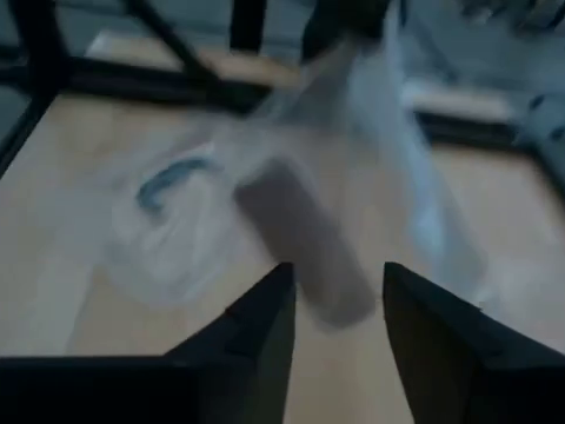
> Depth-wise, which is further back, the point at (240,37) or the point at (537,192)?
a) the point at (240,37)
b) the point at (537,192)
a) the point at (240,37)
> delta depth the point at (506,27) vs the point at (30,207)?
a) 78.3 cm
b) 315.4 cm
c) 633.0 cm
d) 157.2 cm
b) 315.4 cm
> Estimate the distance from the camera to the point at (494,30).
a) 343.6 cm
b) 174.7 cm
a) 343.6 cm
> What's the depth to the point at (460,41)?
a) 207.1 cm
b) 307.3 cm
b) 307.3 cm
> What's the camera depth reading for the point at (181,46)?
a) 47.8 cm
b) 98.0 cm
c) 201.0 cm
a) 47.8 cm
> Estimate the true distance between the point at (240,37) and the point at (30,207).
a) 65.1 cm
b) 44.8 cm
a) 65.1 cm
